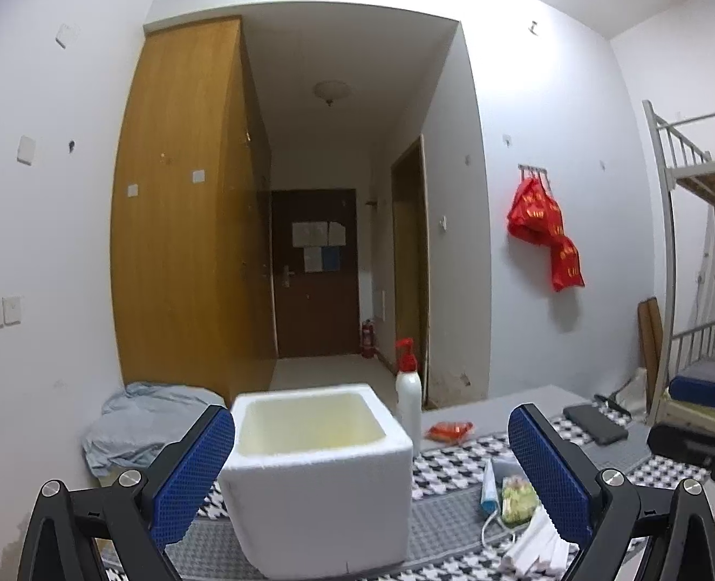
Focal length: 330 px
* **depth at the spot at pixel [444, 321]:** 206 cm.
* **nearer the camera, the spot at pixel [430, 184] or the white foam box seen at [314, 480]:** The white foam box seen at [314, 480].
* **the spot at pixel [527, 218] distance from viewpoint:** 139 cm.
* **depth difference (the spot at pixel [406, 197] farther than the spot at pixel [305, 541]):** 270 cm.
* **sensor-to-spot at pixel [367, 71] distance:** 215 cm.
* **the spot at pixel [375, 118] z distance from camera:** 304 cm.
